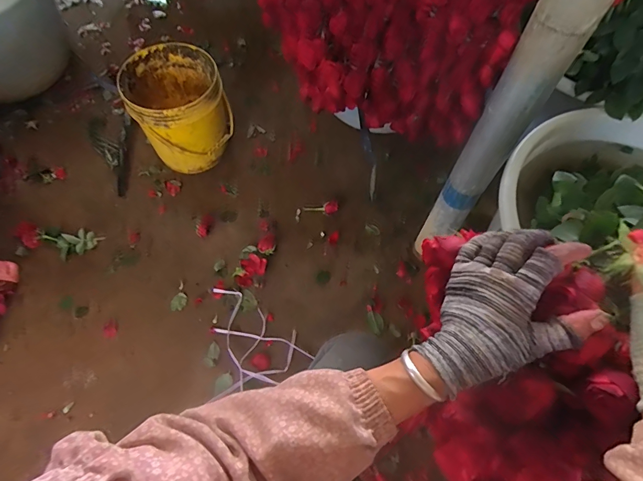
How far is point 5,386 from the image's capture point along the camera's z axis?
0.885 m

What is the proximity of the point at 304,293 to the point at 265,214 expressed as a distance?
255mm

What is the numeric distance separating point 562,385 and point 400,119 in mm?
532

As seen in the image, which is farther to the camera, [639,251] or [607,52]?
[607,52]

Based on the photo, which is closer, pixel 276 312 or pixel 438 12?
pixel 438 12

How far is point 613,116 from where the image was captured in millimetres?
806

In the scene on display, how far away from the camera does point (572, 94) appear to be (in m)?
0.862

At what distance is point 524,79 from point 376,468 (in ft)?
2.605

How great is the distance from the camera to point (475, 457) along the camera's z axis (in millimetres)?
369

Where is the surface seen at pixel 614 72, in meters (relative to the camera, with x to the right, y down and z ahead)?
(0.591, -0.340, 0.797)

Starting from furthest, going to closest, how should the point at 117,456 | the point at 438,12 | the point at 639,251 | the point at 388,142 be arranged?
the point at 388,142 > the point at 438,12 > the point at 639,251 > the point at 117,456

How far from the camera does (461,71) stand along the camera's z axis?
640 millimetres

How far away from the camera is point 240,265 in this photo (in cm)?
103.7

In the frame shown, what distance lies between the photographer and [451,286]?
0.371 metres

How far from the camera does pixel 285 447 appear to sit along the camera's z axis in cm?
28.7

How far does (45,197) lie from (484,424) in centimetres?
114.8

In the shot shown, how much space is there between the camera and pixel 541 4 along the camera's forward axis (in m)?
0.483

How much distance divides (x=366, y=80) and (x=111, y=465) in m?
0.606

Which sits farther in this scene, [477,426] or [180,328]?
[180,328]

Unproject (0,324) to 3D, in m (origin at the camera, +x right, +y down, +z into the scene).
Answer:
(-0.767, 0.201, 0.944)

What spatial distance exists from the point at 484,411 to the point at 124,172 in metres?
1.095

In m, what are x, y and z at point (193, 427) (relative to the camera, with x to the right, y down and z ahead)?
(-0.095, 0.140, 0.295)

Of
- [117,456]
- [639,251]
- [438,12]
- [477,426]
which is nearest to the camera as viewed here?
[117,456]
